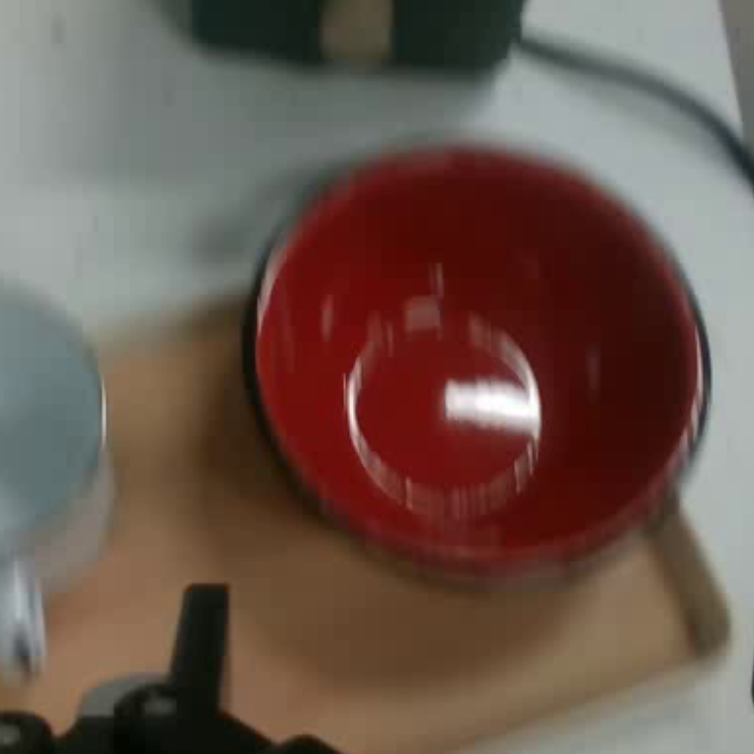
1. What's the bowl's width? [inches]
Roughly 5.9 inches
2. From where this photo was taken, how far away is the bowl? [inches]
Roughly 18.0 inches
3. Depth estimate for the tray, please. [inches]
Roughly 16.7 inches
